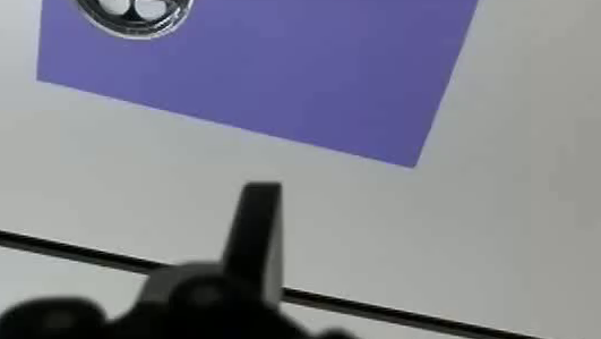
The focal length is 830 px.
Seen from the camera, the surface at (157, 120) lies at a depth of 721 millimetres.
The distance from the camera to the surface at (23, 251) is 819 millimetres.
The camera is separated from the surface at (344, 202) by 762 millimetres.
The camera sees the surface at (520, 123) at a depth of 699 millimetres.
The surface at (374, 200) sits 758 millimetres from the camera.
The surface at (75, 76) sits 699 millimetres from the camera.
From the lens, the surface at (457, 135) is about 711 millimetres away.
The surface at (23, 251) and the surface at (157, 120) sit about 210 millimetres from each other.
